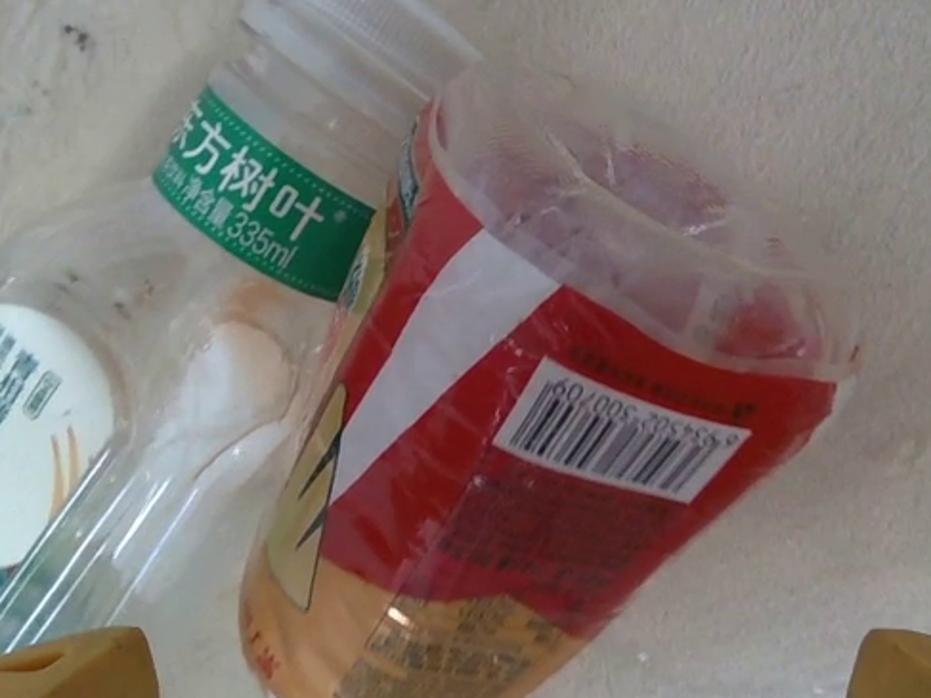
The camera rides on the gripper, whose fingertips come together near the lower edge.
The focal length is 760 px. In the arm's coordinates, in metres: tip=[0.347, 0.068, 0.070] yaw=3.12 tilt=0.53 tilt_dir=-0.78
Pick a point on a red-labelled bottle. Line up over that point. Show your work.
Red-labelled bottle: at (520, 532)
Where the gripper would land: (514, 651)
Gap right in the image ≈ 0.005 m
Gap up in the image ≈ 0.019 m
Image right, in the arm's axes = (cos(yaw), sin(yaw)) = (cos(3.12), sin(3.12)) = (-1.000, 0.022)
Image up, in the arm's axes = (-sin(yaw), cos(yaw)) = (-0.022, -1.000)
Move = gap right · image right + gap up · image up = 0.005 · (-1.000, 0.022) + 0.019 · (-0.022, -1.000) = (-0.005, -0.019) m
New position = tip + move = (0.347, 0.068) + (-0.005, -0.019) = (0.342, 0.049) m
Length of the move = √((-0.005)² + (-0.019)²) = 0.01965 m
Already lined up (within 0.02 m)? 0.01965 < 0.02, so yes
